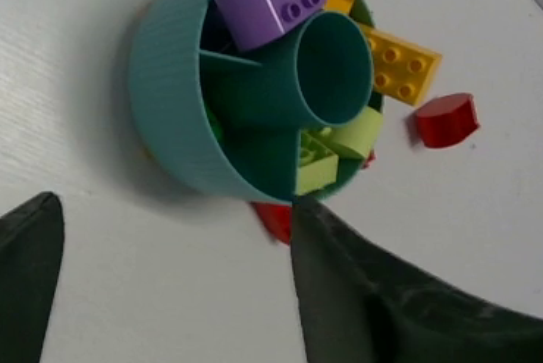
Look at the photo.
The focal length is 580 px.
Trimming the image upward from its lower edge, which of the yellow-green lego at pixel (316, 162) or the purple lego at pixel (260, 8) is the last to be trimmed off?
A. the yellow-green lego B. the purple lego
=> B
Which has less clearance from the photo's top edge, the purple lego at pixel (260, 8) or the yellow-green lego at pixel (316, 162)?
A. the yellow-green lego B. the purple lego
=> B
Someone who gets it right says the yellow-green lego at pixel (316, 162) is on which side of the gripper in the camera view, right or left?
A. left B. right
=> B
